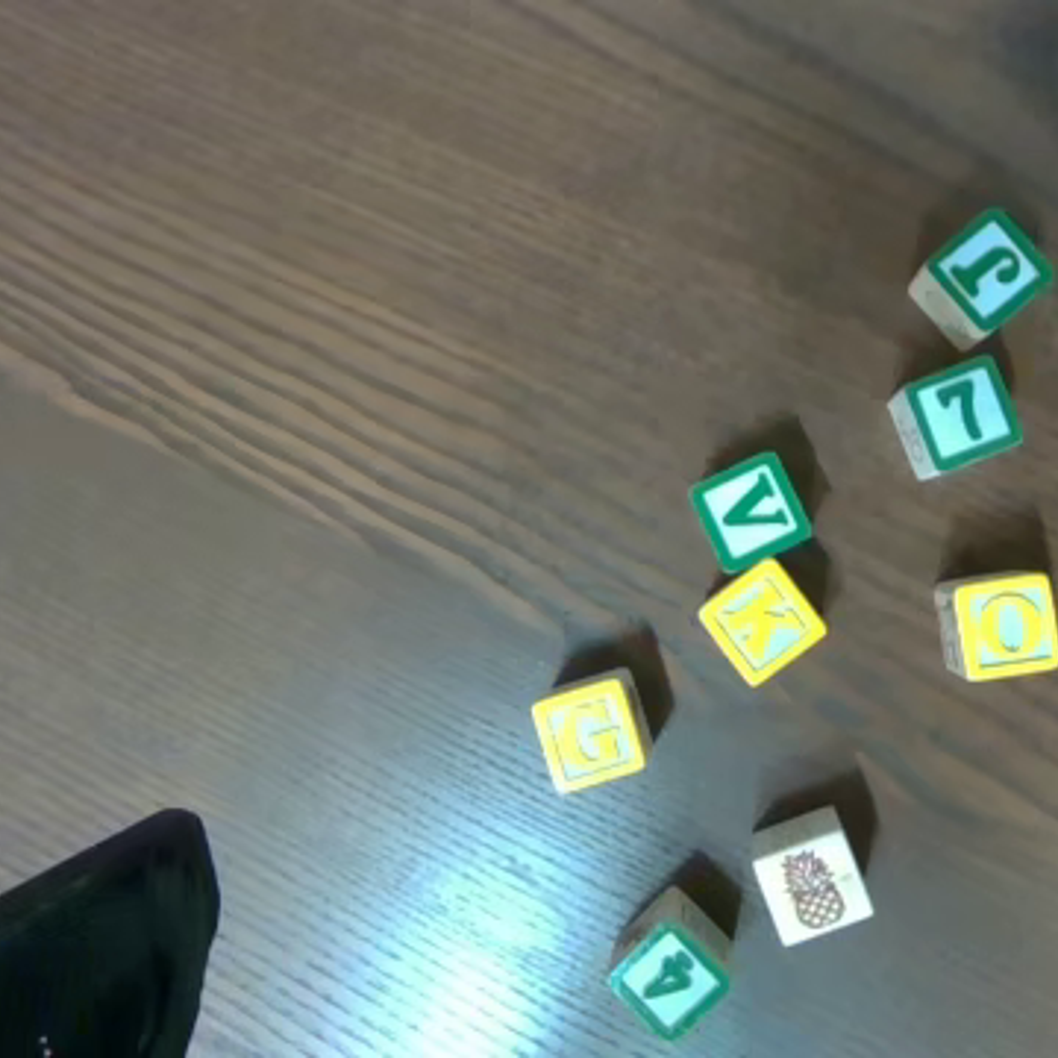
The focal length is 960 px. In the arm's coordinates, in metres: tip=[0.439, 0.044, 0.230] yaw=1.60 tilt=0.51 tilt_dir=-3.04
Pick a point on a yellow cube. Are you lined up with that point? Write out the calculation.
Yellow cube: pixel (759, 618)
Going straight down, the gripper lands at: (689, 661)
Gap right in the picture ≈ 0.022 m
Gap up in the picture ≈ 0.015 m
Picture right, in the arm's axes = (cos(yaw), sin(yaw)) = (cos(1.60), sin(1.60)) = (-0.029, 1.000)
Picture up, in the arm's axes = (-sin(yaw), cos(yaw)) = (-1.000, -0.029)
Move = gap right × picture right + gap up × picture up = 0.022 × (-0.029, 1.000) + 0.015 × (-1.000, -0.029) = (-0.016, 0.022) m
Target = tip + move = (0.439, 0.044) + (-0.016, 0.022) = (0.423, 0.066) m
Length of the move = √((-0.016)² + 0.022²) = 0.027 m
Lined up (within 0.02 m)? 0.027 ≥ 0.02, so no
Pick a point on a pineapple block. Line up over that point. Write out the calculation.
Pineapple block: pixel (812, 880)
Going straight down, the gripper lands at: (689, 661)
Gap right in the picture ≈ 0.039 m
Gap up in the picture ≈ -0.065 m
Picture right, in the arm's axes = (cos(yaw), sin(yaw)) = (cos(1.60), sin(1.60)) = (-0.029, 1.000)
Picture up, in the arm's axes = (-sin(yaw), cos(yaw)) = (-1.000, -0.029)
Move = gap right × picture right + gap up × picture up = 0.039 × (-0.029, 1.000) + (-0.065) × (-1.000, -0.029) = (0.064, 0.041) m
Target = tip + move = (0.439, 0.044) + (0.064, 0.041) = (0.503, 0.085) m
Length of the move = √(0.064² + 0.041²) = 0.076 m
Lined up before the move (within 0.02 m)? 0.076 ≥ 0.02, so no
